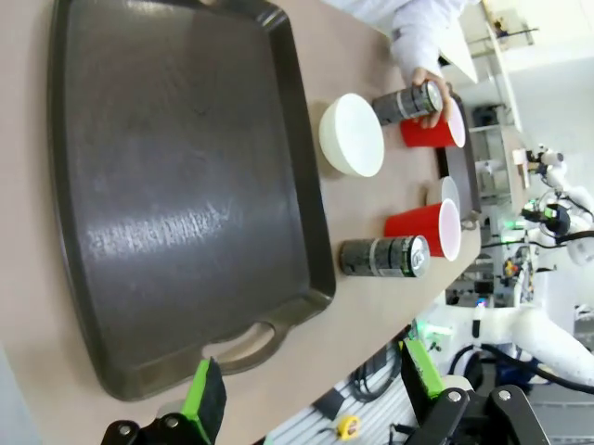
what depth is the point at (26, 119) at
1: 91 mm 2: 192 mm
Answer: 2
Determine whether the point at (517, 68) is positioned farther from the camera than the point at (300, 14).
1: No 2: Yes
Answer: 2
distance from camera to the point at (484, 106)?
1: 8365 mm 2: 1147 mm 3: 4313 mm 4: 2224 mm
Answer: 3
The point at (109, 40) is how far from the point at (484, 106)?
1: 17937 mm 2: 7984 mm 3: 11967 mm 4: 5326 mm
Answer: 4
